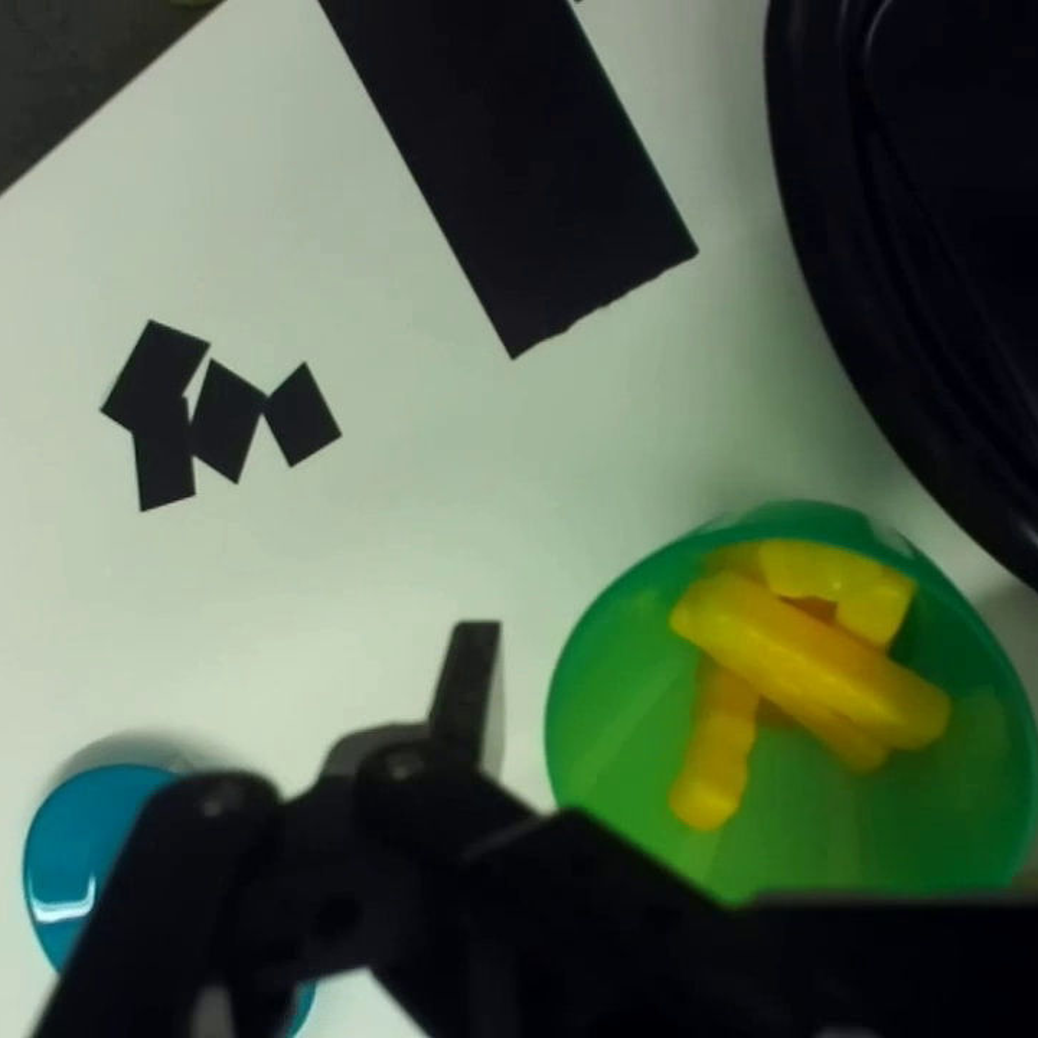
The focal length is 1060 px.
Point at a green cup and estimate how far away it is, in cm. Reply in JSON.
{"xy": [916, 826], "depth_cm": 19.6}
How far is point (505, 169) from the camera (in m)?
0.235
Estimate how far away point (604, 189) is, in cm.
23.1
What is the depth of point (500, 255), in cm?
24.0
